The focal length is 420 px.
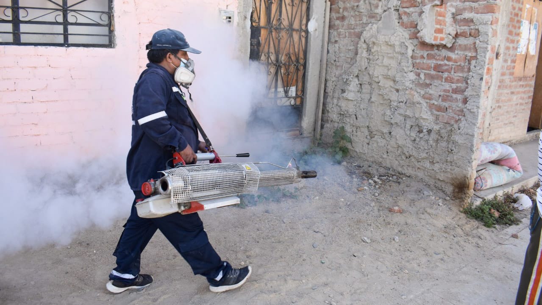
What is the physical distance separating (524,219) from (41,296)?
5.11 metres

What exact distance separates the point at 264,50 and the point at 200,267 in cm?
365

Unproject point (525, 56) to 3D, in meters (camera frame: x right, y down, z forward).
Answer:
(4.32, -1.62, 7.16)

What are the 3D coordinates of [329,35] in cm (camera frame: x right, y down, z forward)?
(89, -179, 643)

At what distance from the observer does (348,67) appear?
619 centimetres

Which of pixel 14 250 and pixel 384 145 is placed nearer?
pixel 14 250

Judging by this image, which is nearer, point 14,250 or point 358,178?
point 14,250

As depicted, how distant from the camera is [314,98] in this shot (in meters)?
6.57

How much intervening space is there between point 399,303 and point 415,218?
5.46 ft

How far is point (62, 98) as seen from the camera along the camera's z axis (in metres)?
4.38

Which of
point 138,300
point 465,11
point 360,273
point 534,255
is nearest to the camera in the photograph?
point 534,255

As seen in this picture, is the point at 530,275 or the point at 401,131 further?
the point at 401,131

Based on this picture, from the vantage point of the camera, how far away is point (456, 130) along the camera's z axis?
5016 mm

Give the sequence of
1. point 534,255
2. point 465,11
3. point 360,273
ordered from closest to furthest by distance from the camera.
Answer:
point 534,255 < point 360,273 < point 465,11

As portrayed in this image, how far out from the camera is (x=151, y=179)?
107 inches

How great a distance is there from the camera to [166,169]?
287 centimetres

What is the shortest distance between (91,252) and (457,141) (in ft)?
13.6

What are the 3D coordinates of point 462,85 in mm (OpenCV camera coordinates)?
(2219, -772, 4875)

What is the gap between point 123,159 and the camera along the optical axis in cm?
490

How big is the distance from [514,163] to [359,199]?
2194mm

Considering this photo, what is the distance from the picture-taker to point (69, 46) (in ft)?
14.4

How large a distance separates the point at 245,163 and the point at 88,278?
1.61 m

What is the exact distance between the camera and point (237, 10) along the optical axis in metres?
5.40
